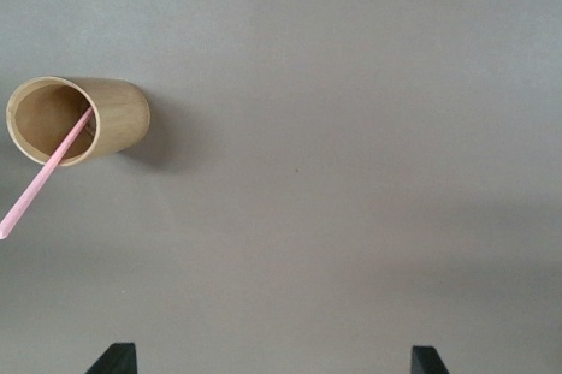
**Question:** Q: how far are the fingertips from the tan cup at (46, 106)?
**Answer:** My estimate: 40.1 centimeters.

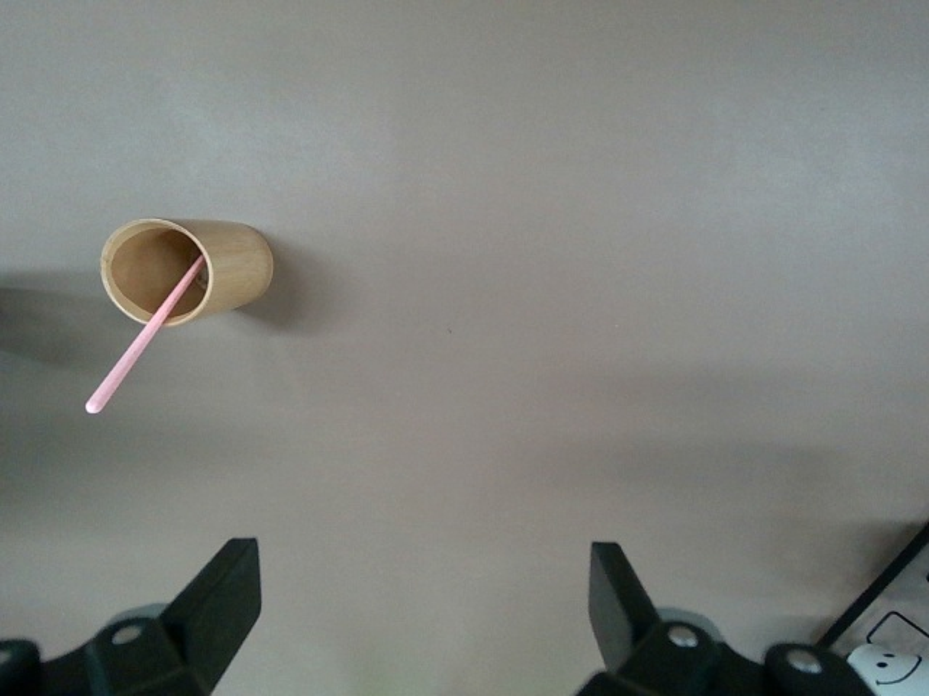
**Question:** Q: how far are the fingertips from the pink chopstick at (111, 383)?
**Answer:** My estimate: 29.8 centimeters.

